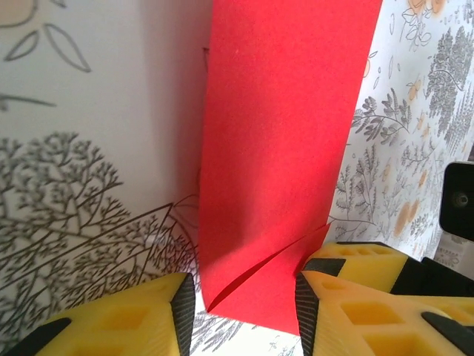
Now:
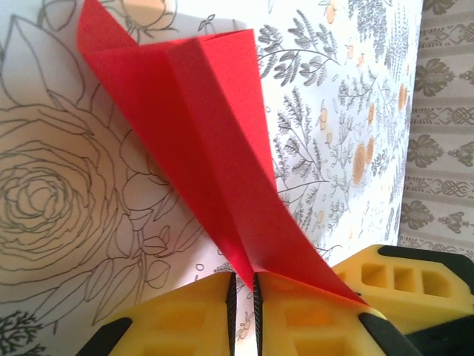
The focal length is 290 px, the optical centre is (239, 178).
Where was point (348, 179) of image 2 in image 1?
[390, 229]
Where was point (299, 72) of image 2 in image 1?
[380, 133]
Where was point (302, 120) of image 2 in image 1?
[372, 170]
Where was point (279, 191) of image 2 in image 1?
[341, 219]
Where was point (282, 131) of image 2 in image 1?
[357, 174]
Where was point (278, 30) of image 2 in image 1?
[376, 100]
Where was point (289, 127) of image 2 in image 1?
[362, 173]
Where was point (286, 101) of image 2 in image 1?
[366, 153]
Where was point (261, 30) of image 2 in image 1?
[366, 100]
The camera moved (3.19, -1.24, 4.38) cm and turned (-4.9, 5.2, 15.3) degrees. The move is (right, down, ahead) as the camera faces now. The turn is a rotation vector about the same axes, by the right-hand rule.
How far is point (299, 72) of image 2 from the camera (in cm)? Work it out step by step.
Match in image 1: (380, 133)
Lens distortion: small
With the camera's turn undone = (380, 133) rotated by (4.9, -5.2, -15.3) degrees = (332, 78)
Parallax in x = 332 - 299 = 33 px
Pixels from centre = 332 - 239 = 93 px
Depth = (focal length * move right - pixels from centre * move ahead) / parallax = (290 * 3.19 - 93 * 4.38) / 33 = (925.1 - 407.34) / 33 = 517.76 / 33 = 15.7 cm
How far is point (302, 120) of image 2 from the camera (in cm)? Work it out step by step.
Match in image 1: (372, 170)
Lens distortion: small
With the camera's turn undone = (372, 170) rotated by (4.9, -5.2, -15.3) degrees = (333, 115)
Parallax in x = 333 - 302 = 31 px
Pixels from centre = 333 - 239 = 94 px
Depth = (focal length * move right - pixels from centre * move ahead) / parallax = (290 * 3.19 - 94 * 4.38) / 31 = (925.1 - 411.72) / 31 = 513.38 / 31 = 16.6 cm
